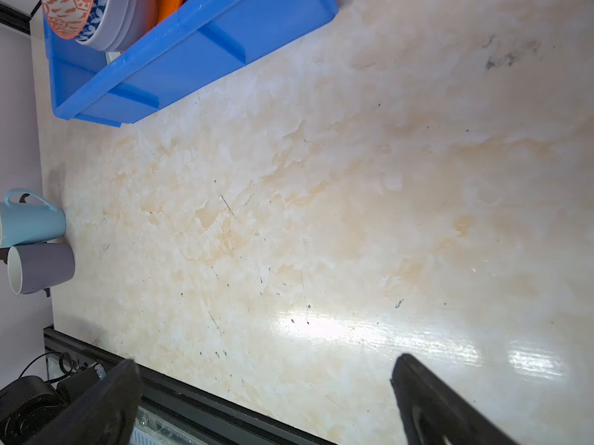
true width of the lavender mug @ column 40, row 264 = 3.2 in
